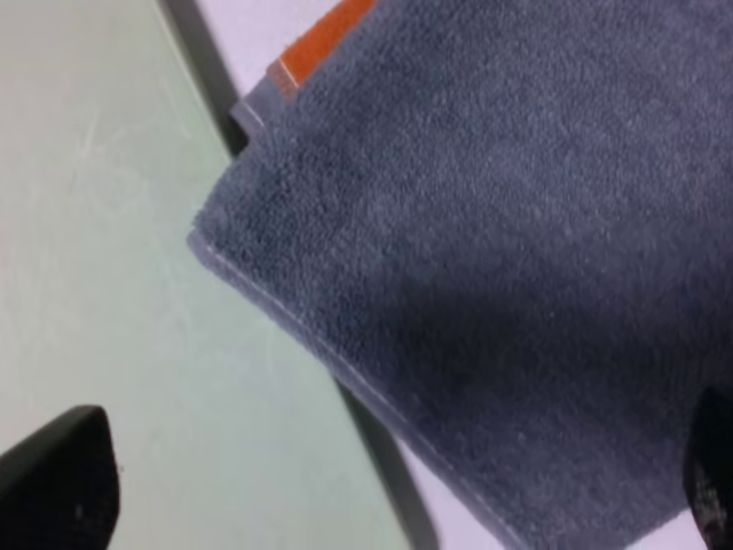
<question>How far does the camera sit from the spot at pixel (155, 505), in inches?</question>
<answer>About 10 in</answer>
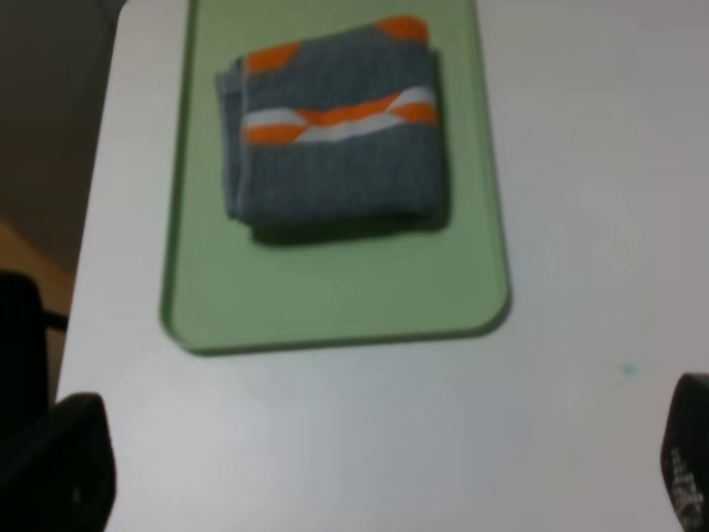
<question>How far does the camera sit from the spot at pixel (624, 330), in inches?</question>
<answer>About 19 in</answer>
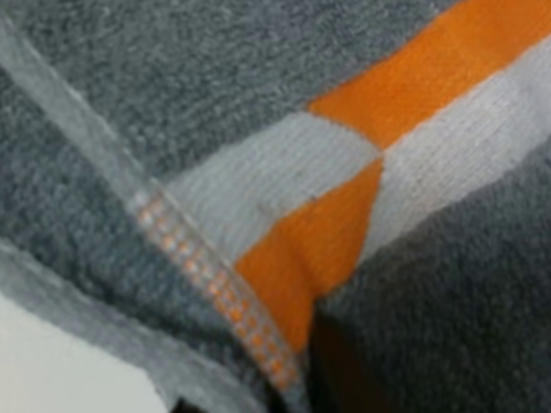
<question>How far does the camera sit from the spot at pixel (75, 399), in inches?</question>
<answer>About 5 in</answer>
